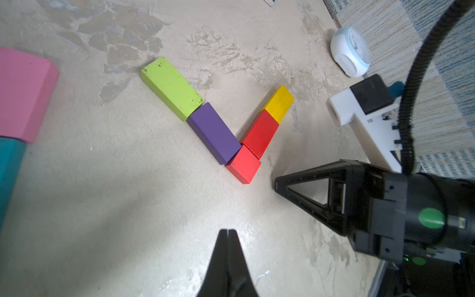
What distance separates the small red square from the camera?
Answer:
18.7 cm
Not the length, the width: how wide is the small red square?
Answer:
3.1 cm
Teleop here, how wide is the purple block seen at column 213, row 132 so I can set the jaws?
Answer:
3.2 cm
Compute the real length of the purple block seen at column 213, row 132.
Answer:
6.3 cm
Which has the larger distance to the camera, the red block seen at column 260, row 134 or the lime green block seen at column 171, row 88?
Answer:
The red block
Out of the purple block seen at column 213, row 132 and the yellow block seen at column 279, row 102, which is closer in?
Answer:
The purple block
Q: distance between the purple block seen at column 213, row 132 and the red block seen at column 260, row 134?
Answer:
6.4 cm
